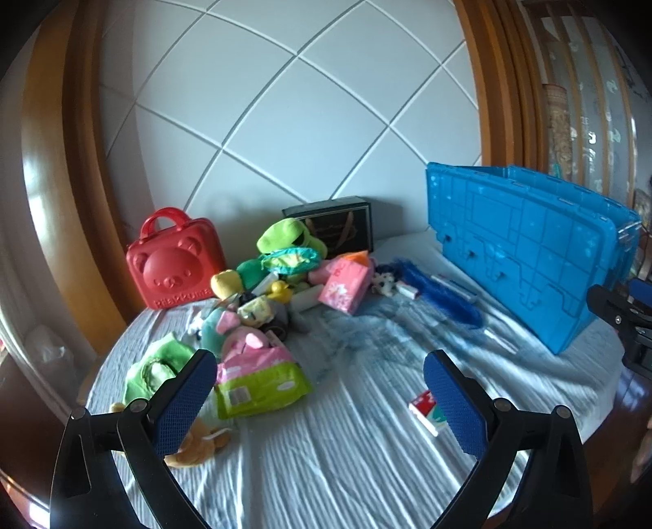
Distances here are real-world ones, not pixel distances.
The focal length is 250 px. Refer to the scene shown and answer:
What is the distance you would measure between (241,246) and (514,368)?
0.90m

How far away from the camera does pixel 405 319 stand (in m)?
0.54

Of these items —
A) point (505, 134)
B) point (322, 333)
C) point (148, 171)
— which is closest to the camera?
point (322, 333)

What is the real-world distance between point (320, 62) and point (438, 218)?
0.67 meters

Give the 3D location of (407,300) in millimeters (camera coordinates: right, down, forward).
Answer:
(213, 56, 595)

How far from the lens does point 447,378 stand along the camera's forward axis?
86 mm

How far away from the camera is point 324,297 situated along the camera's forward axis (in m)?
0.58

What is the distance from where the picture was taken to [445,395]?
0.09 metres

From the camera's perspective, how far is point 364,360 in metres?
0.46

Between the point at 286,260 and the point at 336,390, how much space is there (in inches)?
13.05

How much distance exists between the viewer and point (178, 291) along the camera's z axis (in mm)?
664

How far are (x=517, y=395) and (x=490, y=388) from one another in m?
0.06

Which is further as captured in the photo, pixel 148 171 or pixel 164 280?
pixel 148 171

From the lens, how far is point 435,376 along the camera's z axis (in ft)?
0.32

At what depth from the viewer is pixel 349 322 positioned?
0.56 meters

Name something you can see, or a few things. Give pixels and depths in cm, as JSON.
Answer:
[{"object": "red bear case", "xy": [175, 265], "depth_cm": 62.1}, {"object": "pink box", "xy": [346, 285], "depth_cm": 56.1}, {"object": "green frog plush", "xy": [289, 240], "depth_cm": 61.5}, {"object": "black box", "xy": [338, 224], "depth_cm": 78.2}]

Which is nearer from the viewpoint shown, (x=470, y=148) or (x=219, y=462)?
(x=219, y=462)

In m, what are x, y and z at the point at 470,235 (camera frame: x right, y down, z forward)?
(0.363, -0.103, 0.528)
